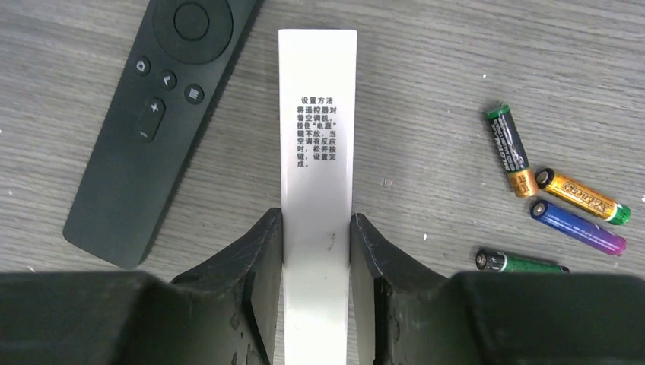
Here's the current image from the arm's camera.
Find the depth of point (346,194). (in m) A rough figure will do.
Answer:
0.13 m
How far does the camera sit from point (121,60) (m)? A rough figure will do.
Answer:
0.15 m
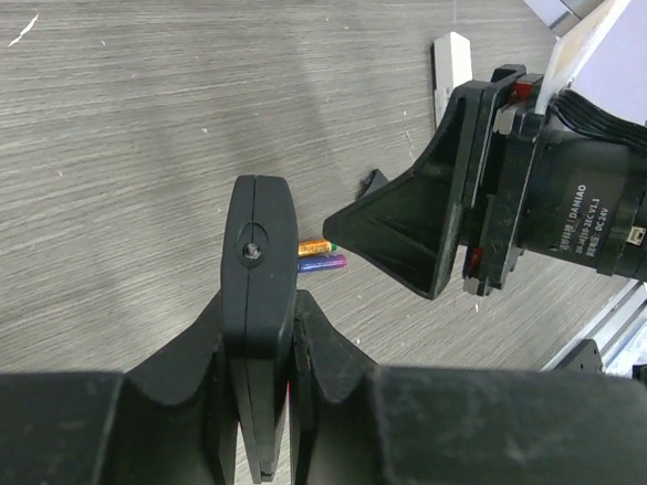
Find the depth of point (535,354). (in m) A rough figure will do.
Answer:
0.53 m
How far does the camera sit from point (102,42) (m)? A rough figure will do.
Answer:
0.27 m
